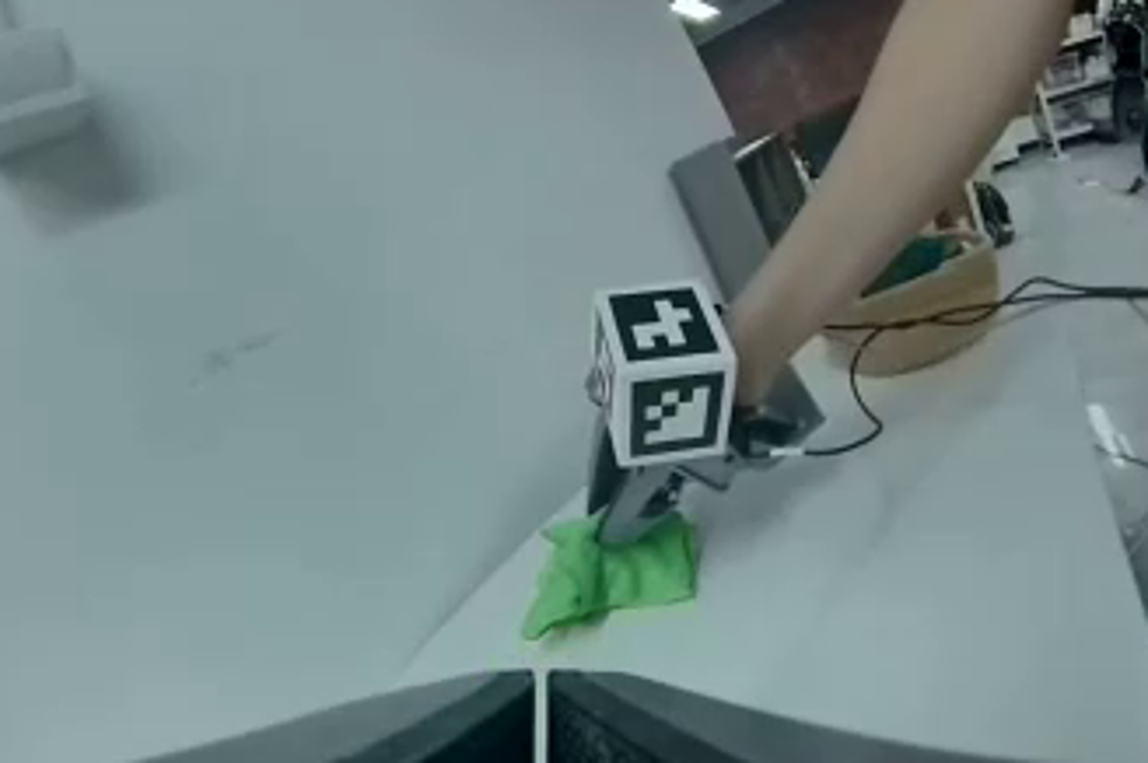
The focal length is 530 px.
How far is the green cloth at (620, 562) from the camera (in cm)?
42.1
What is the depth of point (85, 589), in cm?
28.1
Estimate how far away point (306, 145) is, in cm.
47.4
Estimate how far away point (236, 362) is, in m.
0.394
